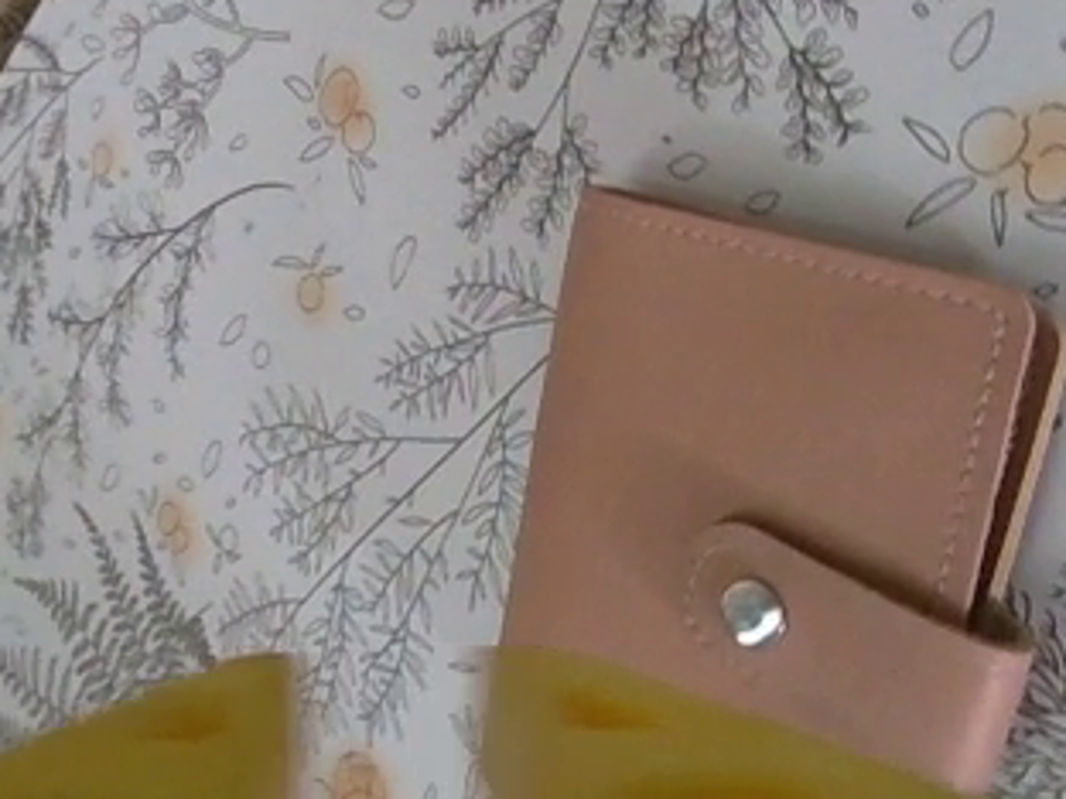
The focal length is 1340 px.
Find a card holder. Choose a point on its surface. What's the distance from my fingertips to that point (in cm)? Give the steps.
Where the fingertips would meet: at (392, 715), depth ~ 9.3 cm
Card holder: at (794, 431), depth ~ 18.5 cm
Ahead = object depth - fingertip depth = 18.5 - 9.3 = 9.2 cm
Right of the fingertips ~ 5.7 cm
Down from the fingertips ~ -0.4 cm
Distance = sqrt(ahead**2 + right**2 + down**2) = sqrt(9.2**2 + 5.7**2 + (-0.4)**2) = 10.8 cm
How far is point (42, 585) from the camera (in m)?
0.373
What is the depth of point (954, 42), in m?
0.189
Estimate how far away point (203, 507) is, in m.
0.318
